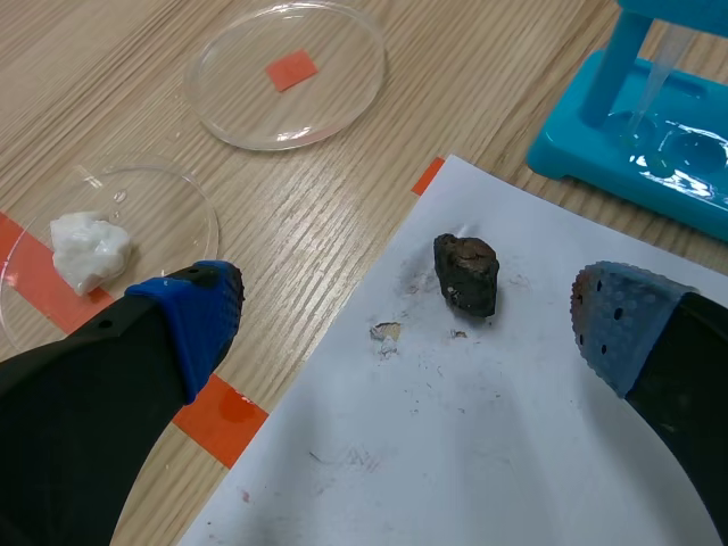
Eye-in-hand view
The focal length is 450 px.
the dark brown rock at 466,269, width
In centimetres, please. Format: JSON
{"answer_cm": 1.9}

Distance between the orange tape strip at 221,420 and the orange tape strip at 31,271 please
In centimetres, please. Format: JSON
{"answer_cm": 10.7}

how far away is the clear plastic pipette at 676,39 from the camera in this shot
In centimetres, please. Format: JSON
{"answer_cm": 12.4}

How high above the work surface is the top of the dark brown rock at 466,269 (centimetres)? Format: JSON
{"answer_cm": 2.1}

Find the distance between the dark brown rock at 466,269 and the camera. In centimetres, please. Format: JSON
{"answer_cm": 13.3}

